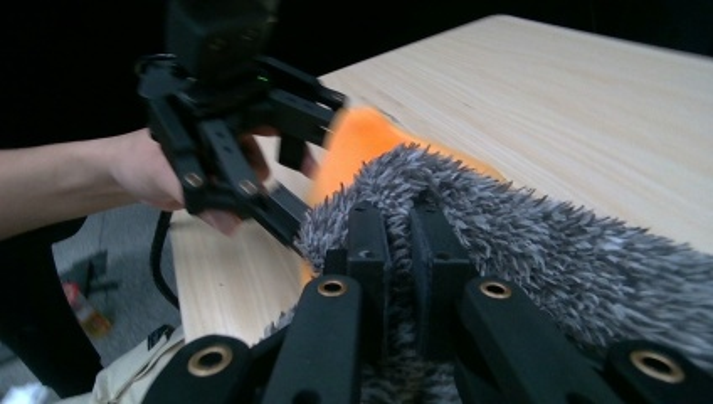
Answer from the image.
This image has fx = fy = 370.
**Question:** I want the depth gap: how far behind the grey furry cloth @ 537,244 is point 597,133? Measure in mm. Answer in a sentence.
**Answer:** Measured from the camera, point 597,133 sits behind the grey furry cloth @ 537,244 by 237 mm.

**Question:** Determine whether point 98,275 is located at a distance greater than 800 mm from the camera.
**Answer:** yes

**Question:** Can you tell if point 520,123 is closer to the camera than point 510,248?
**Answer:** no

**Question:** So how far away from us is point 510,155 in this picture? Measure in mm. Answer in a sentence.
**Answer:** The distance between the lens and point 510,155 is 342 mm.

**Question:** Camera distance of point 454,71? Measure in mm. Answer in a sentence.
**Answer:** From the lens, point 454,71 is about 498 mm away.

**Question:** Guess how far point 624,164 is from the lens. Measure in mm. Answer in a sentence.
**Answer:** Point 624,164 lies at roughly 307 mm from the camera.

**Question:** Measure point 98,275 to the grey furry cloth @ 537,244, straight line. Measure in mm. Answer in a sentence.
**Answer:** In the real scene, point 98,275 and the grey furry cloth @ 537,244 are separated by 1573 mm, point to point.

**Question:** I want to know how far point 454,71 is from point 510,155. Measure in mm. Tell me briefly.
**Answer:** Straight-line distance, point 454,71 to point 510,155: 206 mm.

